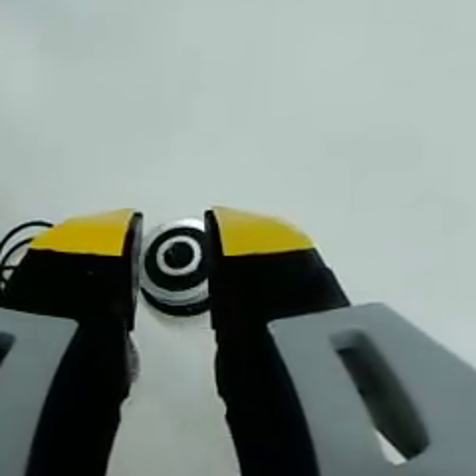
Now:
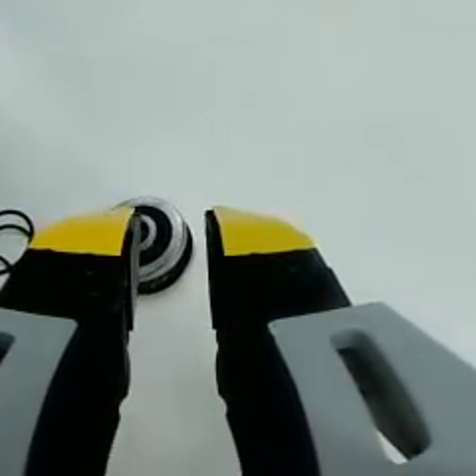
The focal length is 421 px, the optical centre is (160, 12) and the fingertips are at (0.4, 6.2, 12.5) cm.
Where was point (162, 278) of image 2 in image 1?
[196, 306]
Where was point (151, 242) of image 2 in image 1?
[190, 271]
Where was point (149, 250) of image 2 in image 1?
[185, 278]
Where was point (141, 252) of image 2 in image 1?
[176, 280]
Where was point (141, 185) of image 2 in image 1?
[154, 200]
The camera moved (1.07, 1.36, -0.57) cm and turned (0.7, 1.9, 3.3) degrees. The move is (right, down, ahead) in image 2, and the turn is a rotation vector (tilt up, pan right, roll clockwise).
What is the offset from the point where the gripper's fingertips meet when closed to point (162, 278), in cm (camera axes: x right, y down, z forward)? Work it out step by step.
In image 1: (196, 306)
Lens distortion: too large to triangulate
Depth ≈ 14.6 cm
Right of the camera ≈ 0.1 cm
Down from the camera ≈ 10.8 cm
From the fingertips = (right, down, depth) - fingertips = (0.1, 10.8, 14.6) - (0.4, 6.2, 12.5) = (-0.3, 4.6, 2.1) cm
Would closing now pinch that exact spot? no
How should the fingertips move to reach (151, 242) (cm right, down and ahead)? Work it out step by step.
In image 1: (190, 271)
Lens distortion: too large to triangulate
Depth ≈ 15.3 cm
Right of the camera ≈ -0.4 cm
Down from the camera ≈ 9.4 cm
From the fingertips = (right, down, depth) - fingertips = (-0.4, 9.4, 15.3) - (0.4, 6.2, 12.5) = (-0.8, 3.2, 2.8) cm
Would closing now pinch that exact spot? no
